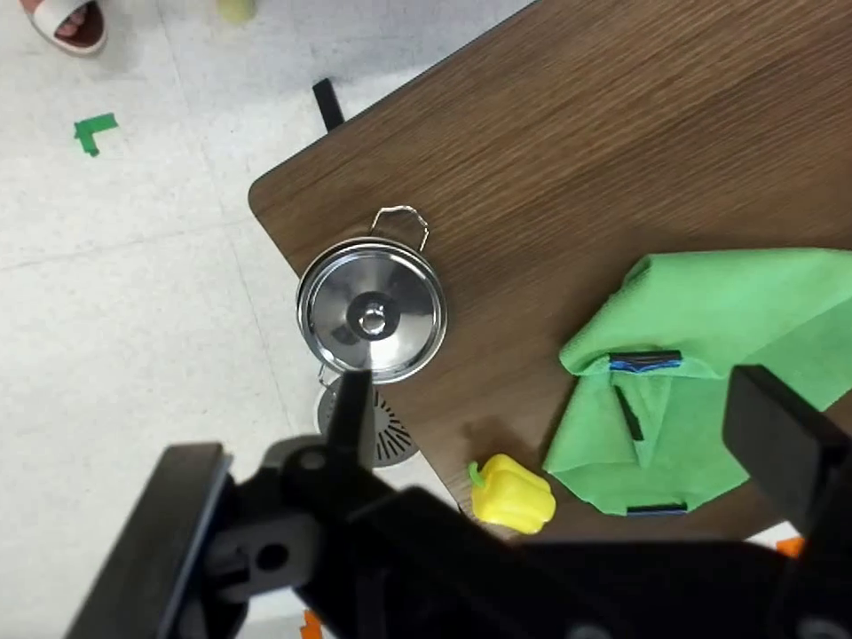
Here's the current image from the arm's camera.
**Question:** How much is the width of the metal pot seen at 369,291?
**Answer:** 9.1 centimetres.

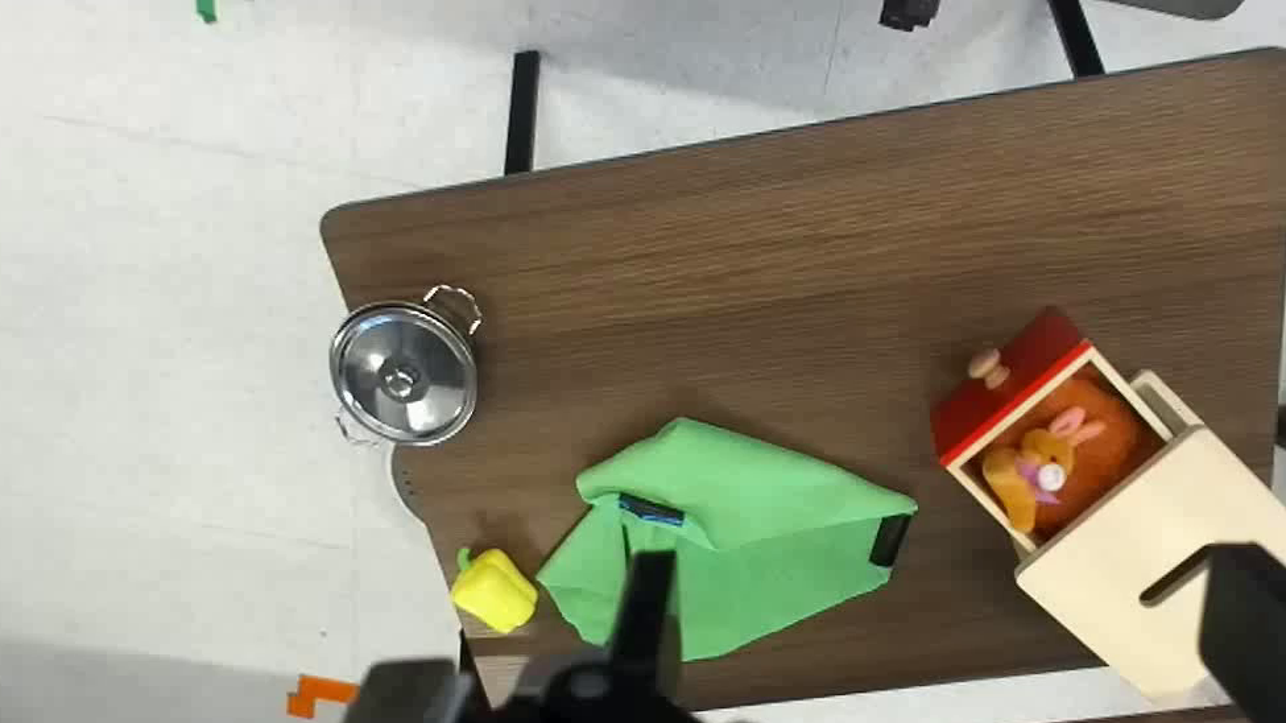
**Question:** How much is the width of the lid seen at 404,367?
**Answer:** 9.0 centimetres.

